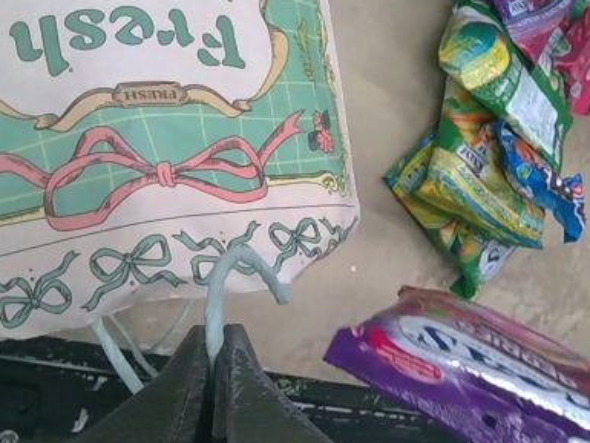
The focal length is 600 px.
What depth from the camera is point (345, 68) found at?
48.7 cm

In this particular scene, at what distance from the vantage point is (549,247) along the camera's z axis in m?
0.640

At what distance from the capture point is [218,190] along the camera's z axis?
21.0 centimetres

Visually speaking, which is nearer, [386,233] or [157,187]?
[157,187]

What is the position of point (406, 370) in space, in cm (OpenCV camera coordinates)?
(4.2, 5.7, 22.9)

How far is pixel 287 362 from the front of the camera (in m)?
0.479

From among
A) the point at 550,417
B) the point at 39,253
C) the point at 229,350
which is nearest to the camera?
the point at 229,350

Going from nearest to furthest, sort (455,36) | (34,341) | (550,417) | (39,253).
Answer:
(39,253), (550,417), (34,341), (455,36)

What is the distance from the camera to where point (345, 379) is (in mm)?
515

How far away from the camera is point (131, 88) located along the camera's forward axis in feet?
0.658

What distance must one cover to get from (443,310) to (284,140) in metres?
0.105

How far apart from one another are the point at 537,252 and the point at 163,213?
524 mm

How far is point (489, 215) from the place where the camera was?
19.59 inches

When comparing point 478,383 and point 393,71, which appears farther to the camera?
point 393,71

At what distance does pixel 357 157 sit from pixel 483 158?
0.099 metres

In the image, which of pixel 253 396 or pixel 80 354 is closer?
pixel 253 396

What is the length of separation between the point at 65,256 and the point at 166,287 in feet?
0.113

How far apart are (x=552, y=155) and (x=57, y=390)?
41.5cm

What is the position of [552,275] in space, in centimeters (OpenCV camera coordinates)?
(27.1, 5.7, 64.7)

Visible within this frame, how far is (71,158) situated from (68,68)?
0.101 ft

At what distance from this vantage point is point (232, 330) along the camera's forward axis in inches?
5.44

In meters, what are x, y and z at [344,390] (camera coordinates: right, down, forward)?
(0.041, 0.145, 0.512)

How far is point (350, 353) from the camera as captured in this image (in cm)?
23.1
